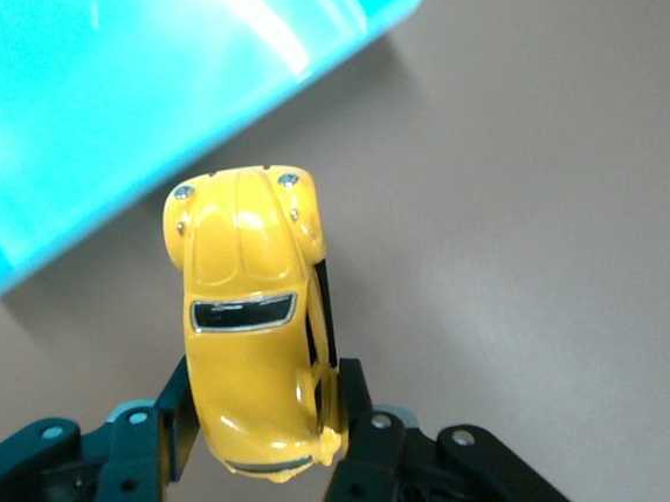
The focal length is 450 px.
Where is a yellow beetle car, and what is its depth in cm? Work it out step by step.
Location: (242, 227)
Endpoints: (232, 170), (284, 479)
Apparent size = √((284 − 232)² + (479 − 170)²) = 313 px
Real size ≈ 9.7 cm
Distance from the camera = focal length × real size / apparent size = 450 × 9.7 / 313 = 13.9 cm
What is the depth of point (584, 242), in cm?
31.6
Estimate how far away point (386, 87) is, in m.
0.297
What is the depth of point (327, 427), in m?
0.141
